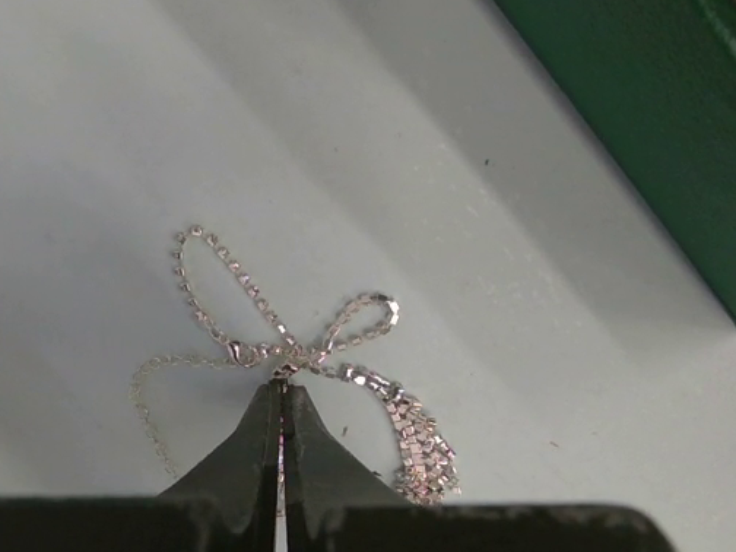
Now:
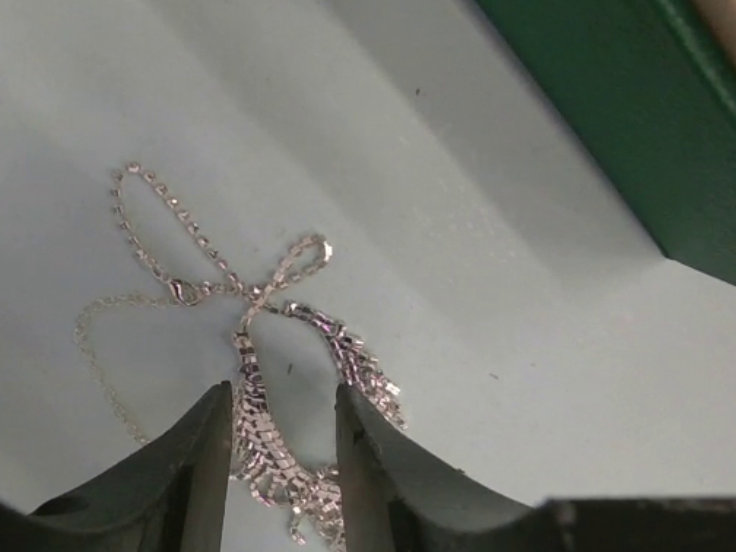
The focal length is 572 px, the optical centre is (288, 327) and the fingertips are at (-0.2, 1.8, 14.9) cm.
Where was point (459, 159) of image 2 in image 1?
[527, 229]
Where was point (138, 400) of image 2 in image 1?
[188, 457]
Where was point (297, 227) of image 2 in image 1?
[357, 289]
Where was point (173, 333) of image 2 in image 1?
[228, 394]
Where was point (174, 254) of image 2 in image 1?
[233, 316]
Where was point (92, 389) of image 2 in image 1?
[144, 444]
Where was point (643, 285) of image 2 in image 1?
[715, 359]
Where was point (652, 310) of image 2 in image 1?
[723, 384]
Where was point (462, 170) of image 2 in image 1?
[529, 239]
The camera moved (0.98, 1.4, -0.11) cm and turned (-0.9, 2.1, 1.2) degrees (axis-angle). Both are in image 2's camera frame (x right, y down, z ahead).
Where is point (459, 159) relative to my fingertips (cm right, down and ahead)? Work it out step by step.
Same point in image 1: (527, 229)
Lens distortion: small
Without the rotation = (527, 229) rotated by (0.9, -2.1, -1.2) degrees = (501, 216)
Shift in y = 216 − 159 = 57 px
Pixels from centre = 216 − 327 = -111 px
Depth = (focal length × move down − pixels from centre × move ahead) ÷ shift = (572 × 1.4 − (-111) × (-0.11)) ÷ 57 = (800.8 − 12.21) ÷ 57 = 788.59 ÷ 57 = 13.8 cm
Right of the camera = (x − centre x) × depth ÷ focal length = (459 − 288) × 13.8 ÷ 572 = 4.1 cm
Down from the camera = (y − centre y) × depth ÷ focal length = (159 − 327) × 13.8 ÷ 572 = -4.1 cm
Offset = (right, down, depth) − fingertips = (4.1, -4.1, 13.8) − (-0.2, 1.8, 14.9) = (4.3, -5.9, -1.1) cm
Would closing now pinch that exact spot? no
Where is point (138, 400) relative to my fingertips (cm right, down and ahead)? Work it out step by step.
Same point in image 1: (188, 457)
Lens distortion: small
Without the rotation = (188, 457) rotated by (0.9, -2.1, -1.2) degrees = (169, 451)
Shift in y = 451 − 400 = 51 px
Pixels from centre = 451 − 327 = 124 px
Depth = (focal length × move down − pixels from centre × move ahead) ÷ shift = (572 × 1.4 − 124 × (-0.11)) ÷ 51 = (800.8 − (-13.64)) ÷ 51 = 814.44 ÷ 51 = 16.0 cm
Right of the camera = (x − centre x) × depth ÷ focal length = (138 − 288) × 16.0 ÷ 572 = -4.2 cm
Down from the camera = (y − centre y) × depth ÷ focal length = (400 − 327) × 16.0 ÷ 572 = 2.0 cm
Offset = (right, down, depth) − fingertips = (-4.2, 2.0, 16.0) − (-0.2, 1.8, 14.9) = (-4.0, 0.2, 1.1) cm
Would closing now pinch that exact spot? maybe
